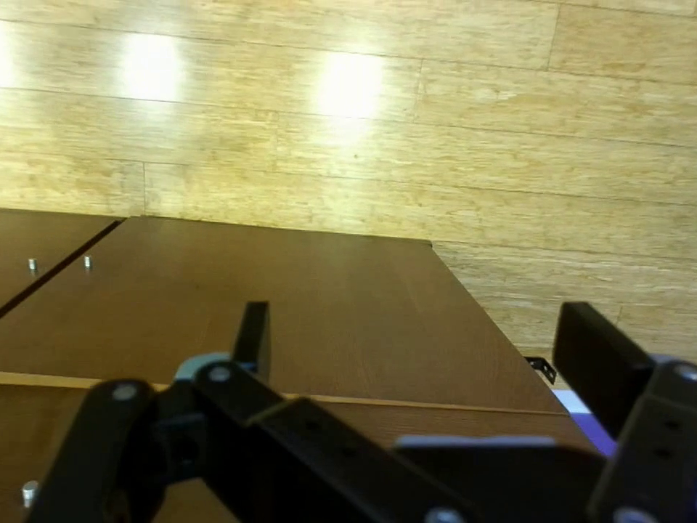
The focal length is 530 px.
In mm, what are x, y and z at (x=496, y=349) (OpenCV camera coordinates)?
(214, 129, 791)

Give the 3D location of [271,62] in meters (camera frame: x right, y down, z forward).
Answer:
(-0.175, -0.449, 1.193)

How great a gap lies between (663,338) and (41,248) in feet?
5.238

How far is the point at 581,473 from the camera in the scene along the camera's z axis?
9.2cm

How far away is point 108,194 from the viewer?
4.104ft

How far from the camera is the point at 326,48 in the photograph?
1196mm

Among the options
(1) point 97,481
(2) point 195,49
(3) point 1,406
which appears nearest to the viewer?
(1) point 97,481

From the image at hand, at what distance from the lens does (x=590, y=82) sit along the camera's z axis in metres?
1.286

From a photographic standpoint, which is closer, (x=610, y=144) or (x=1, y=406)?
(x=1, y=406)

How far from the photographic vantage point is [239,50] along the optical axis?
1.178 meters

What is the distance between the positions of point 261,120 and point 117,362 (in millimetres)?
769

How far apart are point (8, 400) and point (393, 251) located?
2.810 feet

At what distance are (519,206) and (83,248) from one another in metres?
1.019

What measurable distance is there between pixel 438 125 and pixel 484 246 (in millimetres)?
338

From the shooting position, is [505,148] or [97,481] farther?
[505,148]

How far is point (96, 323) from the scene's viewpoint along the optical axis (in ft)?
2.289

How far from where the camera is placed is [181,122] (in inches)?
47.78

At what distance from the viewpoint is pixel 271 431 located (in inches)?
3.52

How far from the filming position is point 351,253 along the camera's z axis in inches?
46.48

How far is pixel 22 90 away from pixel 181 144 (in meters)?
0.368

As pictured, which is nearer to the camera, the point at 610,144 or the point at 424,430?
the point at 424,430

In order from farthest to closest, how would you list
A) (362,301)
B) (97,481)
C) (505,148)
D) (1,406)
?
(505,148)
(362,301)
(1,406)
(97,481)

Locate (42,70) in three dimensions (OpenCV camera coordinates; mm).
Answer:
(-683, -427, 1149)
